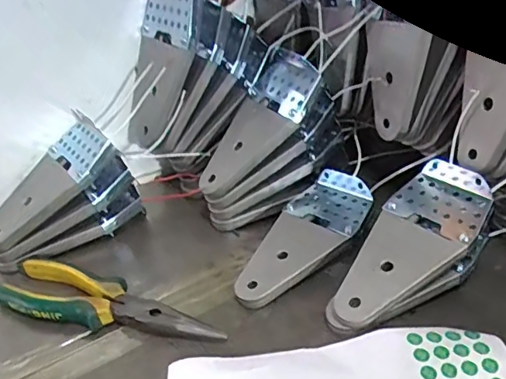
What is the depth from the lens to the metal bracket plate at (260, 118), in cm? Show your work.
Edge pixels: (306, 63), (211, 199)
Physical span across the view: about 14.6 cm
Span in the image = sqrt((306 - 211)^2 + (199 - 63)^2) = 166 px
Focal length: about 520 px
Distance from the camera = focal length * physical span / span in the image = 520 * 14.6 / 166 = 45.7 cm
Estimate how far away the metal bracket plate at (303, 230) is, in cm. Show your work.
Edge pixels: (361, 179), (239, 302)
Physical span across the view: about 14.2 cm
Span in the image = sqrt((361 - 239)^2 + (302 - 179)^2) = 173 px
Distance from the camera = focal length * physical span / span in the image = 520 * 14.2 / 173 = 42.7 cm
